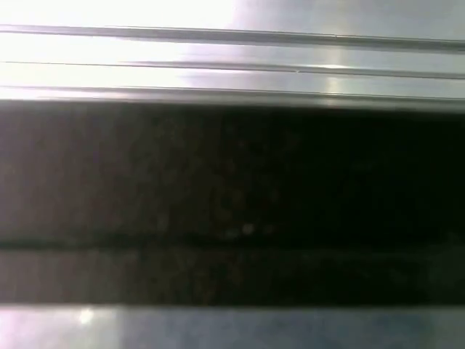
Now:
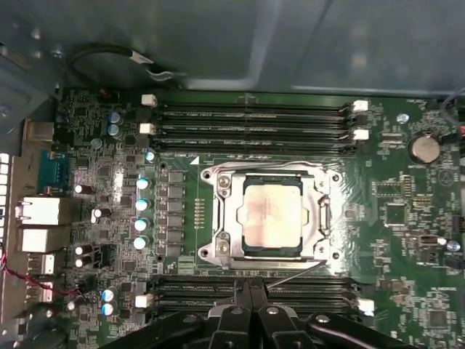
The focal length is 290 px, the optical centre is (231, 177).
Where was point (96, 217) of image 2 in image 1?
out of view
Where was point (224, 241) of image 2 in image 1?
out of view
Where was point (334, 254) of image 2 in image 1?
out of view
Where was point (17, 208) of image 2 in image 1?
out of view
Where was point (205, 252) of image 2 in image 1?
out of view
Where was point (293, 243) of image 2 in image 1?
out of view
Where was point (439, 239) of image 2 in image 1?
out of view
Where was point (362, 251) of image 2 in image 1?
out of view
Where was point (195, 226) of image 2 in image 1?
out of view
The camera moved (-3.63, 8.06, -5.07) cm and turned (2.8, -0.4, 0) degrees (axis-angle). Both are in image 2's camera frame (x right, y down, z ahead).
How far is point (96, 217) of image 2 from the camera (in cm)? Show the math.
In image 1: out of view, so can't triangulate
Depth by eye ≈ 20.1 cm
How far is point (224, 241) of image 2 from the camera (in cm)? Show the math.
In image 1: out of view, so can't triangulate
Depth by eye ≈ 20.1 cm
